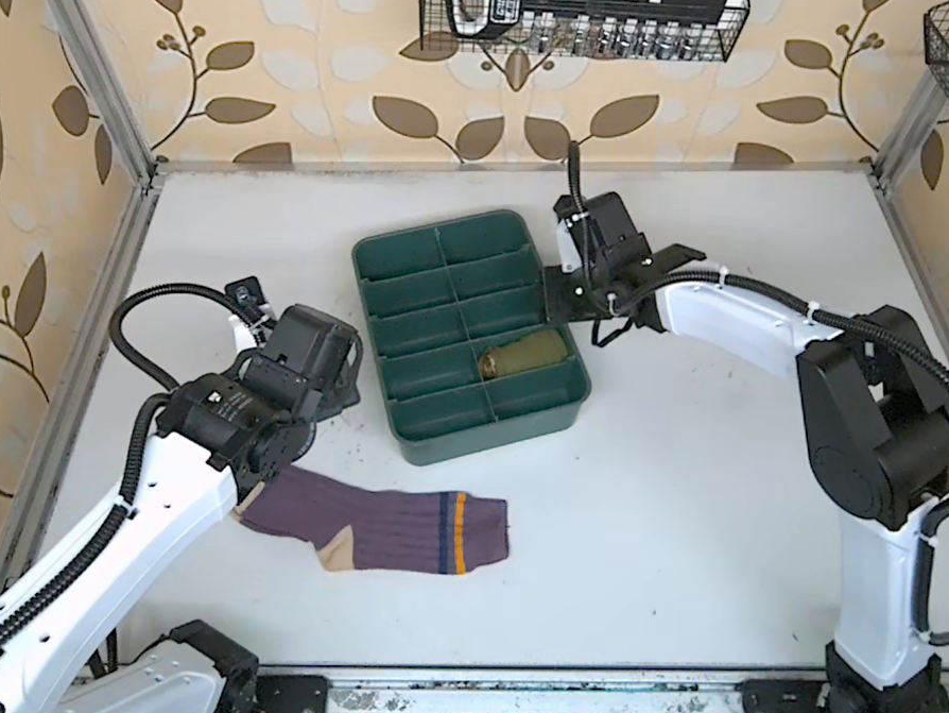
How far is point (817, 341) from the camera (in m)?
0.557
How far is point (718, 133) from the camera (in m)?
1.209
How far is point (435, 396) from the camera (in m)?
0.901
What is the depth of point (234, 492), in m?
0.527
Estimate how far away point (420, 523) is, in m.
0.864
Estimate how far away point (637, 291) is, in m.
0.710
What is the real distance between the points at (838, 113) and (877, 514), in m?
0.818
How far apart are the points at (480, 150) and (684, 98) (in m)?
0.320
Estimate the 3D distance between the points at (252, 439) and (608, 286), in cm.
37.4
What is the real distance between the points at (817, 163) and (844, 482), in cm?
82.7
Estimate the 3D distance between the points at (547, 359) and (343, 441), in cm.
26.5
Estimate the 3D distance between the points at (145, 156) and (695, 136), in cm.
86.9
